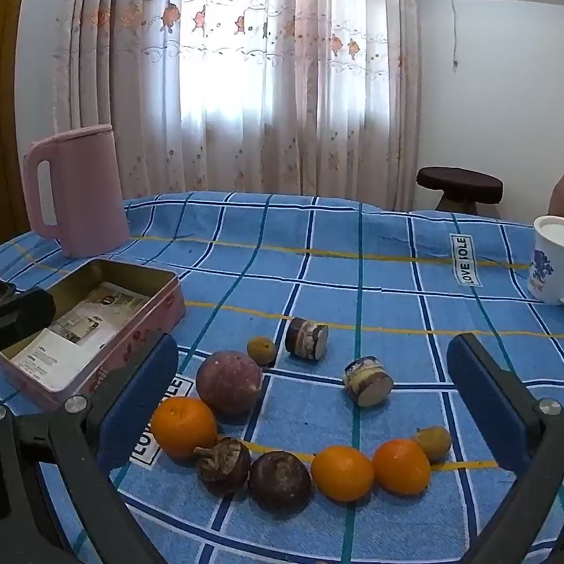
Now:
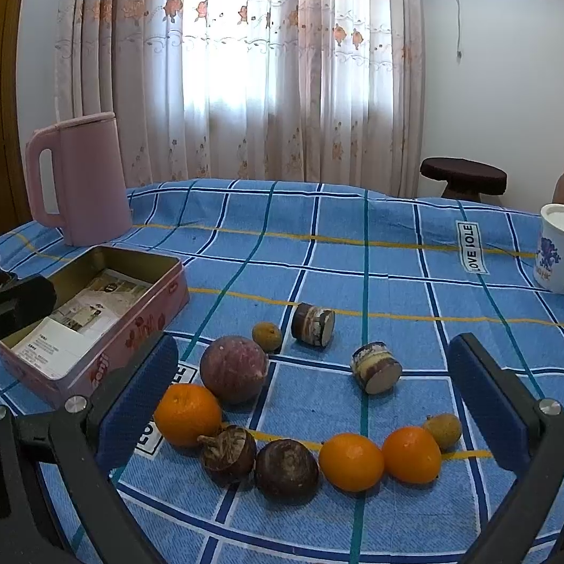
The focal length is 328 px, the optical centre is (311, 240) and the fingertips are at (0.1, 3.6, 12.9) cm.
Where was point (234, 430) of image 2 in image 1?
[229, 441]
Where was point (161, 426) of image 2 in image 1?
[159, 437]
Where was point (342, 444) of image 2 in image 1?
[333, 456]
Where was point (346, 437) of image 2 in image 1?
[338, 449]
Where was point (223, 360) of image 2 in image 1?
[218, 374]
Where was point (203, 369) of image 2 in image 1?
[199, 383]
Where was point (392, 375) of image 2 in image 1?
[383, 388]
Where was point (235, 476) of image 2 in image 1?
[229, 487]
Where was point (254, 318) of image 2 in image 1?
[249, 332]
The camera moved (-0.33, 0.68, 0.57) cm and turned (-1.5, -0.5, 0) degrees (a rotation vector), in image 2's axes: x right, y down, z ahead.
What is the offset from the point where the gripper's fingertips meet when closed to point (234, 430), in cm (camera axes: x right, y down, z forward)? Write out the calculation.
Match in image 1: (229, 441)
Lens distortion: too large to triangulate
Depth: about 17.3 cm
Right of the camera: about -4.7 cm
Down from the camera: about 11.6 cm
From the fingertips = (right, down, depth) - fingertips = (-4.7, 11.6, 17.3) - (0.1, 3.6, 12.9) = (-4.8, 8.0, 4.4) cm
If I closed now, would that point be between the fingertips? no
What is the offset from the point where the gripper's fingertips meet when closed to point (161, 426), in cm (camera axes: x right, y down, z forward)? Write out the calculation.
Match in image 1: (159, 437)
Lens distortion: too large to triangulate
Depth: about 17.0 cm
Right of the camera: about -9.6 cm
Down from the camera: about 12.0 cm
From the fingertips = (right, down, depth) - fingertips = (-9.6, 12.0, 17.0) - (0.1, 3.6, 12.9) = (-9.7, 8.4, 4.1) cm
If I closed now, would that point be between the fingertips? no
